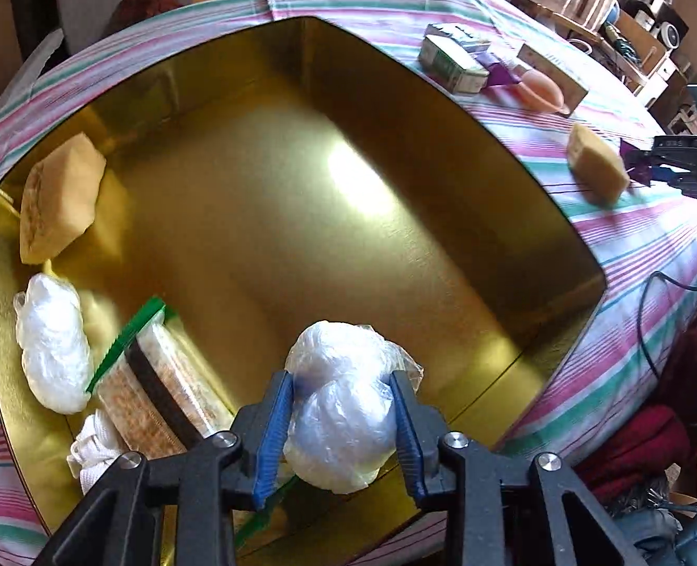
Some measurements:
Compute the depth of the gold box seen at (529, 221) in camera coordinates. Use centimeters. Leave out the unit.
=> 14.9
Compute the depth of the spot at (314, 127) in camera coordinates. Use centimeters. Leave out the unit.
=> 20.1
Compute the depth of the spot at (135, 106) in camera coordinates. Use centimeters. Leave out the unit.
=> 16.6
